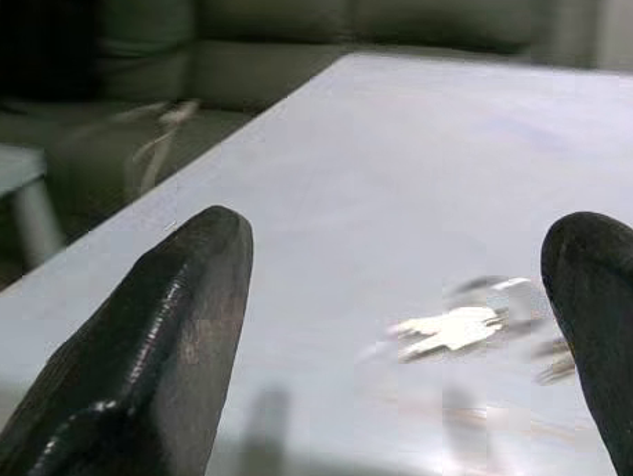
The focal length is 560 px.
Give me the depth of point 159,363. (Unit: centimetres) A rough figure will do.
6 centimetres.

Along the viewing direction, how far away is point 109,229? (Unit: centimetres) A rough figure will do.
34 centimetres.

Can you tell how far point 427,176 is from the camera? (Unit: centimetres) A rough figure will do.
43 centimetres.

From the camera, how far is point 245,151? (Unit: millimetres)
473 millimetres.

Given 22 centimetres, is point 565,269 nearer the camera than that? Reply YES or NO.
YES.

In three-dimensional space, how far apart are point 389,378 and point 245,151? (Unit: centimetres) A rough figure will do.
29 centimetres.

